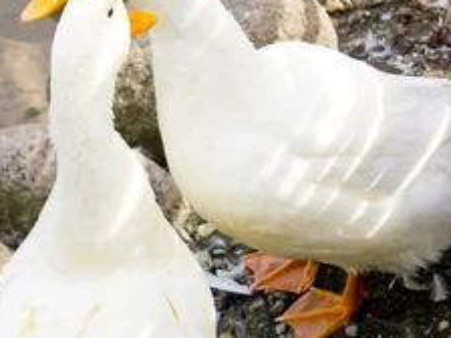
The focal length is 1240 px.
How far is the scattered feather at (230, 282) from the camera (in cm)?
416.4
